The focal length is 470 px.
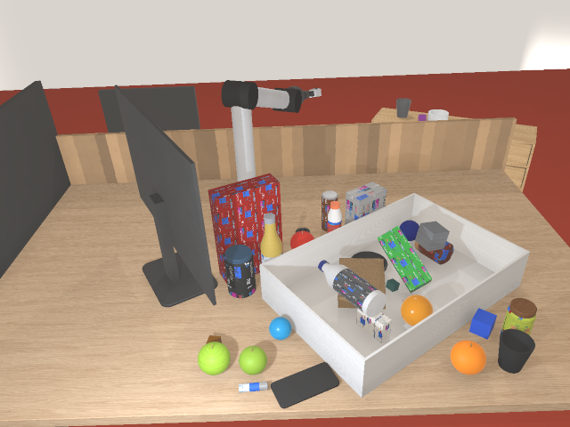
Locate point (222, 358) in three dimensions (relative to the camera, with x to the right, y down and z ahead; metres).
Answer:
(-0.143, 0.331, 1.078)

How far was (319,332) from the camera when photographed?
3.624 ft

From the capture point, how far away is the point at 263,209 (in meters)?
1.307

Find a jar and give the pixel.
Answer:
(240, 270)

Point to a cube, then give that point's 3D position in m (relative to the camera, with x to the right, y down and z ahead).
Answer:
(432, 236), at (0.410, 0.063, 1.321)

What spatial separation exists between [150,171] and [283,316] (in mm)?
525

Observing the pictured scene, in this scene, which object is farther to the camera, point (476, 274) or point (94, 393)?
point (476, 274)

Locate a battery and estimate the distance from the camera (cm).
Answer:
(253,387), 105.8 cm

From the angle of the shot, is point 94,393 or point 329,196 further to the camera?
point 329,196

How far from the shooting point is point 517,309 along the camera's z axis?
43.25 inches

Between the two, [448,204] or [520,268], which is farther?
[448,204]

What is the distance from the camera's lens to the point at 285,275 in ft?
4.361

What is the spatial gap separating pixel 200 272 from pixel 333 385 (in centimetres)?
40.0

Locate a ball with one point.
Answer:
(410, 229)

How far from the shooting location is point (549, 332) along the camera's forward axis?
1.183 meters

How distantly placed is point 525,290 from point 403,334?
493mm

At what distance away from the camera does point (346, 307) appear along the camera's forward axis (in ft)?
4.087

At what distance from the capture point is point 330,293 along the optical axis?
4.351ft

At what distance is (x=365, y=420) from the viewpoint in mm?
1805

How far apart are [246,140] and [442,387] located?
787mm

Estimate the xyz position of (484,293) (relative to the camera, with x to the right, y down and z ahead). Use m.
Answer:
(0.502, 0.201, 1.198)
